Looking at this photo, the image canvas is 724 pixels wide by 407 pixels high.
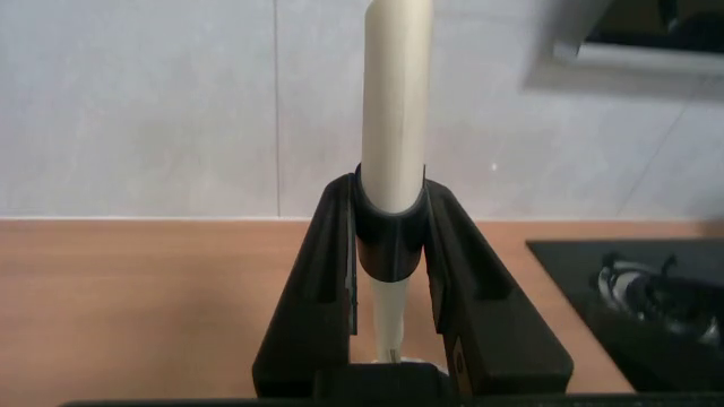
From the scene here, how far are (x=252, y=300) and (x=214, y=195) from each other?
0.231 meters

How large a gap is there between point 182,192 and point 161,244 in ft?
0.344

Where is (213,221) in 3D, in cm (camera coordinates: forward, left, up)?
(67.9, 27.9, -2.6)

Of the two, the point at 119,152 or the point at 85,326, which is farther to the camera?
the point at 119,152

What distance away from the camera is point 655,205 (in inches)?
30.95

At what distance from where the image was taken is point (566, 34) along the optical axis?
53.4cm

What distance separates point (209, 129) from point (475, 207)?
1.677 ft

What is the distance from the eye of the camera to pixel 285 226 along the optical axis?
2.282ft

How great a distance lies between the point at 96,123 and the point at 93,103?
3.4 centimetres

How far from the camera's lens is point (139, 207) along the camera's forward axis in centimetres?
66.3

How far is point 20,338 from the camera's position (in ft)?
1.463

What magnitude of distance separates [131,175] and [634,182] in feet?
3.161

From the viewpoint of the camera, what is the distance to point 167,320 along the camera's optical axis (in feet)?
1.635

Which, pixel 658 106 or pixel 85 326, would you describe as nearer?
pixel 85 326

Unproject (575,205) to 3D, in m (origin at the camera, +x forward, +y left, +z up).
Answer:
(0.763, -0.448, 0.004)

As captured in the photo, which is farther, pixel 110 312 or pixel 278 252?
pixel 278 252

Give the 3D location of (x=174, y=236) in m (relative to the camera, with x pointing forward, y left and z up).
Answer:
(0.625, 0.324, -0.051)

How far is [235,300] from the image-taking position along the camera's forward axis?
54.4 cm

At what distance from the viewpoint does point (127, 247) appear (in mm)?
590

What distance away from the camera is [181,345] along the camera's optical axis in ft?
1.555

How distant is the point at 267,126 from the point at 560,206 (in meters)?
0.609
